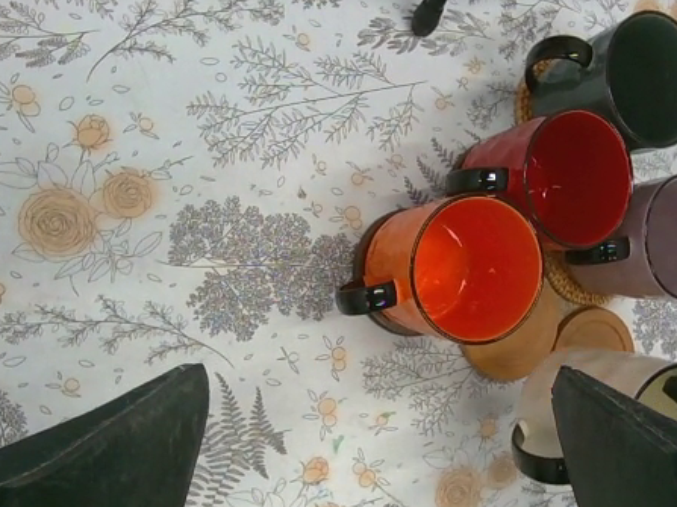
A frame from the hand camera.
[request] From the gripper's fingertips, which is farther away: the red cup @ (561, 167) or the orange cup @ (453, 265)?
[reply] The red cup
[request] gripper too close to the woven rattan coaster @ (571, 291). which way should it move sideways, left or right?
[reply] Left
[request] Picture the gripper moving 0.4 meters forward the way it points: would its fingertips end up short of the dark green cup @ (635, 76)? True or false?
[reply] False
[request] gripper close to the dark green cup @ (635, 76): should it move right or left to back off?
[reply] Left
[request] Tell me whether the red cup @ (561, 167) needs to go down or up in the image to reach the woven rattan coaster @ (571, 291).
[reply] Down
